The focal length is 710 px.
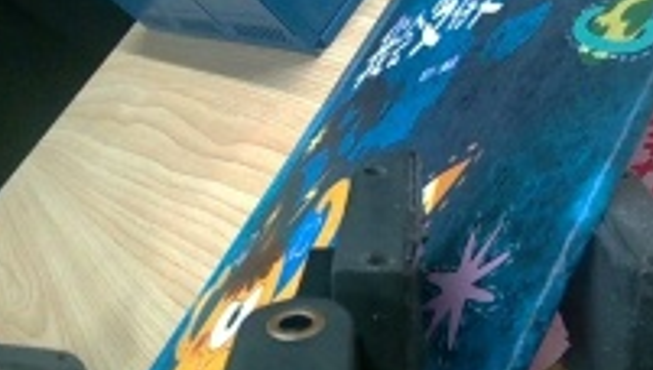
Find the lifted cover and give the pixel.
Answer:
(524,56)

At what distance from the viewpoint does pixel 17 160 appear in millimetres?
1194

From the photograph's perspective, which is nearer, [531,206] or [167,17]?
[531,206]

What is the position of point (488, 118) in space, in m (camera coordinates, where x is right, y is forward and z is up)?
(0.035, 0.147, 0.014)

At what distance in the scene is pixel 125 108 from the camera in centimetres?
48.1

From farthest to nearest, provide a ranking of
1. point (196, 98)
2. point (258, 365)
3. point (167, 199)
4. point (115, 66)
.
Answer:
point (115, 66) → point (196, 98) → point (167, 199) → point (258, 365)

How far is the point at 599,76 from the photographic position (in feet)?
0.337

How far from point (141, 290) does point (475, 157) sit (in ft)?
0.751

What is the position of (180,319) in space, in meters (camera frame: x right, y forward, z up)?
(-0.057, 0.294, -0.054)

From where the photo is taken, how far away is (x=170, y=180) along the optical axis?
0.375 meters

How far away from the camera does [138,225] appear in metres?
0.368

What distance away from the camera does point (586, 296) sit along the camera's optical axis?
0.084 meters

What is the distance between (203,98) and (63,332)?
0.140 metres

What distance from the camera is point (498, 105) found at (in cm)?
14.6

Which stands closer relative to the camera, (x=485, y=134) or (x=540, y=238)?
(x=540, y=238)

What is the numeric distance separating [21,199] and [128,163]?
0.135m

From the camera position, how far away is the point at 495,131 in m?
0.134

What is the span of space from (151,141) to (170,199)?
7.2cm
